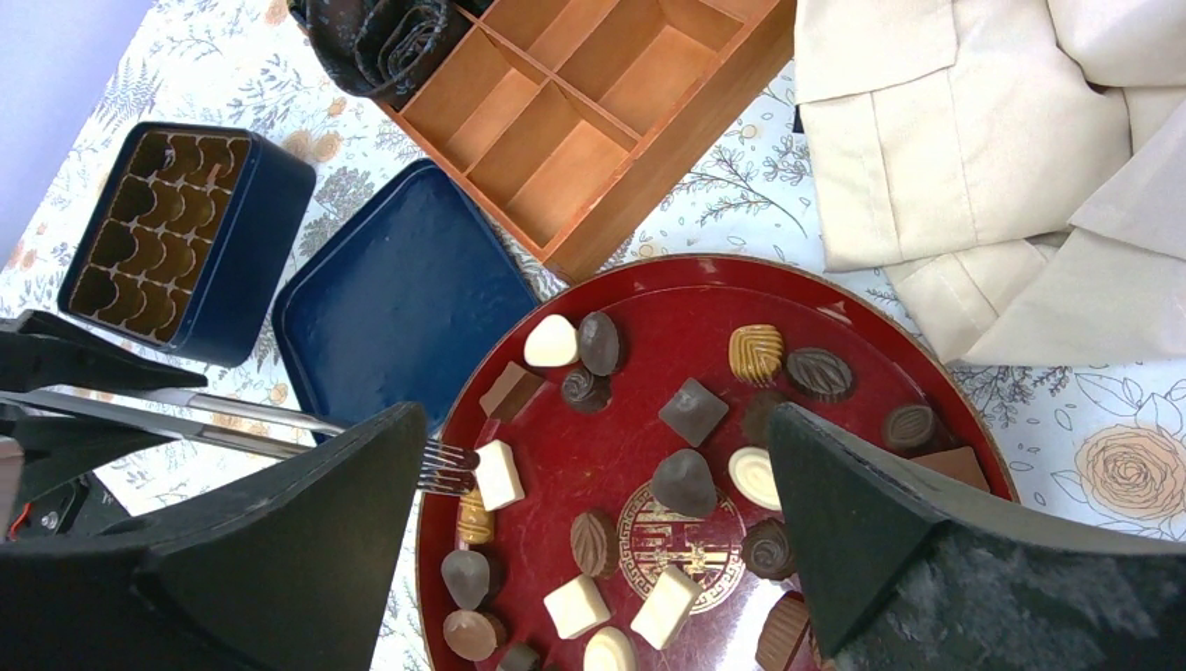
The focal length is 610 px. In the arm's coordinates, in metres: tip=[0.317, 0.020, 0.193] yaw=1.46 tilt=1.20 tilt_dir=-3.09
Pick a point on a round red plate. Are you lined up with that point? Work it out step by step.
Round red plate: pixel (677, 301)
Going straight down, the gripper lands at: (732, 470)
Offset right in the image: about -0.026 m
Offset up in the image: about 0.097 m
Image right, in the arm's axes = (cos(yaw), sin(yaw)) = (cos(1.46), sin(1.46)) = (0.111, 0.994)
Image up, in the arm's axes = (-sin(yaw), cos(yaw)) = (-0.994, 0.111)
Move = offset right * image right + offset up * image up = -0.026 * (0.111, 0.994) + 0.097 * (-0.994, 0.111) = (-0.099, -0.015) m
Target = tip + move = (0.317, 0.020) + (-0.099, -0.015) = (0.218, 0.005) m
Distance to move = sqrt((-0.099)^2 + (-0.015)^2) = 0.100 m
Lined up (within 0.02 m)? 0.100 >= 0.02, so no
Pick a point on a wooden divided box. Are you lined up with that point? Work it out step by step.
Wooden divided box: pixel (574, 139)
Going straight down, the gripper lands at: (732, 470)
Offset right in the image: about -0.092 m
Offset up in the image: about 0.223 m
Image right, in the arm's axes = (cos(yaw), sin(yaw)) = (cos(1.46), sin(1.46)) = (0.111, 0.994)
Image up, in the arm's axes = (-sin(yaw), cos(yaw)) = (-0.994, 0.111)
Move = offset right * image right + offset up * image up = -0.092 * (0.111, 0.994) + 0.223 * (-0.994, 0.111) = (-0.232, -0.067) m
Target = tip + move = (0.317, 0.020) + (-0.232, -0.067) = (0.085, -0.047) m
Distance to move = sqrt((-0.232)^2 + (-0.067)^2) = 0.241 m
Lined up (within 0.02 m)? 0.241 >= 0.02, so no
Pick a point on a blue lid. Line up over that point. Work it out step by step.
Blue lid: pixel (409, 294)
Going straight down, the gripper lands at: (732, 470)
Offset right in the image: about -0.223 m
Offset up in the image: about 0.133 m
Image right, in the arm's axes = (cos(yaw), sin(yaw)) = (cos(1.46), sin(1.46)) = (0.111, 0.994)
Image up, in the arm's axes = (-sin(yaw), cos(yaw)) = (-0.994, 0.111)
Move = offset right * image right + offset up * image up = -0.223 * (0.111, 0.994) + 0.133 * (-0.994, 0.111) = (-0.157, -0.207) m
Target = tip + move = (0.317, 0.020) + (-0.157, -0.207) = (0.160, -0.187) m
Distance to move = sqrt((-0.157)^2 + (-0.207)^2) = 0.260 m
Lined up already (within 0.02 m)? 0.260 >= 0.02, so no
